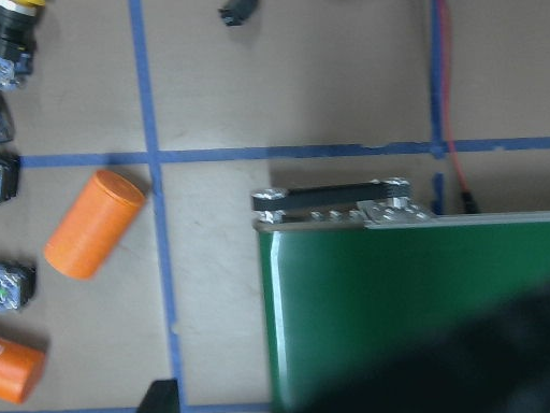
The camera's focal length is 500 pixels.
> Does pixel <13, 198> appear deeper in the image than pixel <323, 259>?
Yep
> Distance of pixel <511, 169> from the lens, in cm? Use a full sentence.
The distance between the camera and pixel <511, 169> comes out to 42.1 cm.
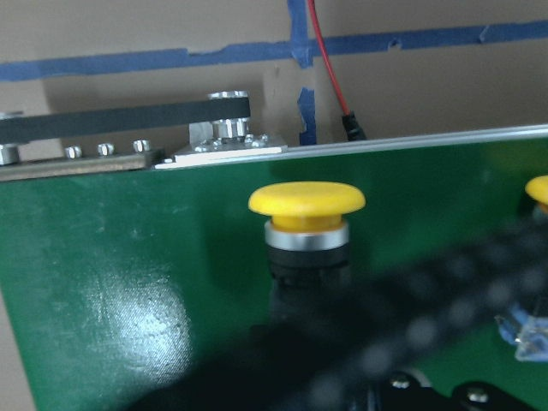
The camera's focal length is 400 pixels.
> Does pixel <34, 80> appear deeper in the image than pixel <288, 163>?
Yep
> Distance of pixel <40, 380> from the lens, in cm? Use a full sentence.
The distance between the camera and pixel <40, 380> comes out to 18.8 cm.
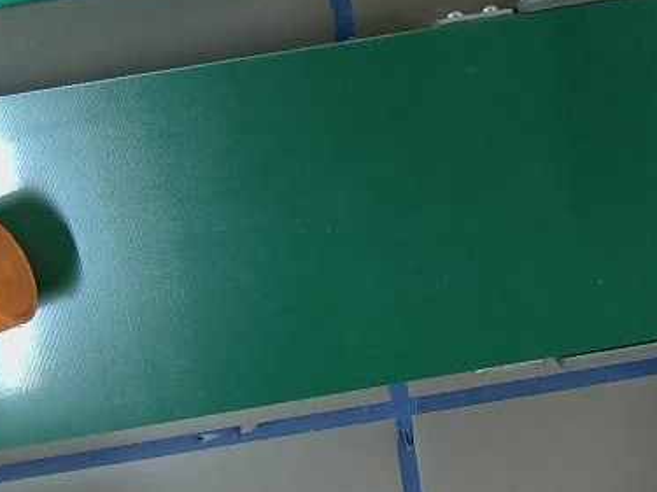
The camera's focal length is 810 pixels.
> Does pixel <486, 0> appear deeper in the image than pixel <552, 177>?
Yep
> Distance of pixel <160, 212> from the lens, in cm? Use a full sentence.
The distance between the camera and pixel <160, 212> comes out to 34.8 cm.
